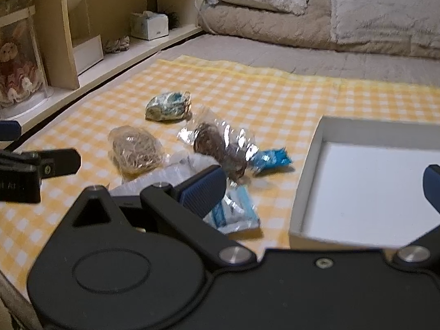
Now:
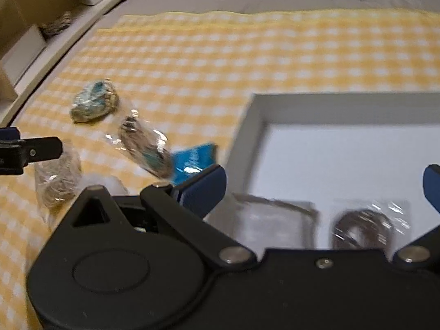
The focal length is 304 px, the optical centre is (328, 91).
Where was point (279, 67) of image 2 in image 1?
[328, 111]
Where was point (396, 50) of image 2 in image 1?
[414, 109]
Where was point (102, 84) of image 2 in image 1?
[180, 95]
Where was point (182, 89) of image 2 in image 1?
[249, 114]
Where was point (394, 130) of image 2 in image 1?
[418, 151]
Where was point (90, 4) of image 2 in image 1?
[145, 38]
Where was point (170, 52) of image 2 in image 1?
[233, 89]
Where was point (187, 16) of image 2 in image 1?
[243, 67]
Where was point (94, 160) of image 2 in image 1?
[171, 148]
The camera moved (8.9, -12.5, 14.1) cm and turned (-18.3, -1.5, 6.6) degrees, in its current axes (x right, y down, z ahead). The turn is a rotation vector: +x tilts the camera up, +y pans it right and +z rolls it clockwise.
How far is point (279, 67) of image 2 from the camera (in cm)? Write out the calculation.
In image 1: (328, 111)
Lens distortion: small
Corrected for the turn = (328, 111) rotated by (18.3, 1.5, -6.6) degrees = (333, 12)
Parallax in y = 12 - 67 = -55 px
Pixels from centre = 12 - 91 = -79 px
Depth = (focal length × move down - pixels from centre × move ahead) / parallax = (304 × (-12.5) - (-79) × 14.1) / (-55) = (-3800 - (-1113.9)) / (-55) = -2686.1 / (-55) = 48.8 cm
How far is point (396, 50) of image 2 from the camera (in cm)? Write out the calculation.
In image 1: (414, 109)
Lens distortion: small
Corrected for the turn = (414, 109) rotated by (18.3, 1.5, -6.6) degrees = (422, -1)
Parallax in y = -1 - 50 = -51 px
Pixels from centre = -1 - 91 = -92 px
Depth = (focal length × move down - pixels from centre × move ahead) / parallax = (304 × (-12.5) - (-92) × 14.1) / (-51) = (-3800 - (-1297.2)) / (-51) = -2502.8 / (-51) = 49.1 cm
